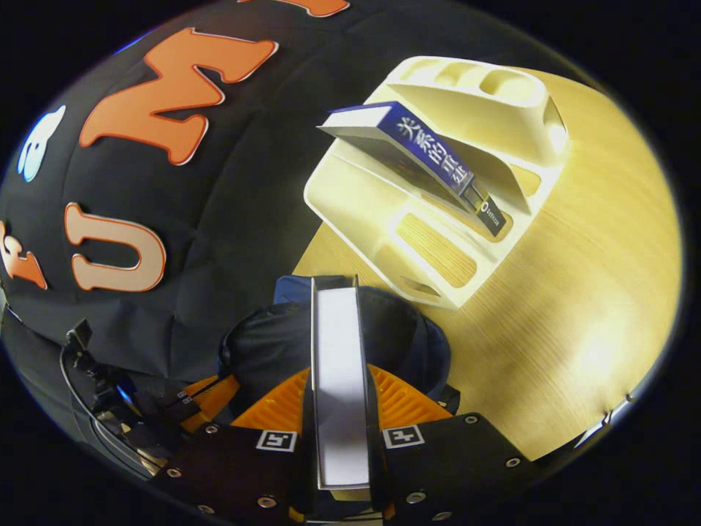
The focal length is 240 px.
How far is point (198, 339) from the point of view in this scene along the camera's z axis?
54.4cm

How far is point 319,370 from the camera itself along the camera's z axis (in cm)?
12.2

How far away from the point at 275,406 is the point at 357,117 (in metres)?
0.235

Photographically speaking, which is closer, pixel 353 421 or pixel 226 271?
pixel 353 421

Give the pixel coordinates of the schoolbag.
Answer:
(401, 336)

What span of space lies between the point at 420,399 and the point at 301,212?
55.6cm

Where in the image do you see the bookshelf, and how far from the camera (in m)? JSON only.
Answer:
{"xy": [445, 242], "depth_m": 0.333}

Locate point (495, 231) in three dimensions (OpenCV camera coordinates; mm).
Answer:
(190, -48, 262)

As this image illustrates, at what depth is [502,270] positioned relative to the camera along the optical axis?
0.836 feet

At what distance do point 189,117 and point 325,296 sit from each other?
17.52 inches

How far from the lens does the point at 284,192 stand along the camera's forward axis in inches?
20.14

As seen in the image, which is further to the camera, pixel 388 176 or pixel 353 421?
pixel 388 176

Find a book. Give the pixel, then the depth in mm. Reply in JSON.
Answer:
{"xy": [339, 387], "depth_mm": 114}

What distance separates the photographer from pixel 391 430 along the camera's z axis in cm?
6.3

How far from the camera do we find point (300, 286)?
17.42 inches

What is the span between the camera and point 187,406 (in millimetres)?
150

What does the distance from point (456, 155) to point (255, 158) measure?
40.4 cm

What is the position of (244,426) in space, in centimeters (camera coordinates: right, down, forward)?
(-4.2, 7.8, 6.8)

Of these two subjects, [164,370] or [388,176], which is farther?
[164,370]

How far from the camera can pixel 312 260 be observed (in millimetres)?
631
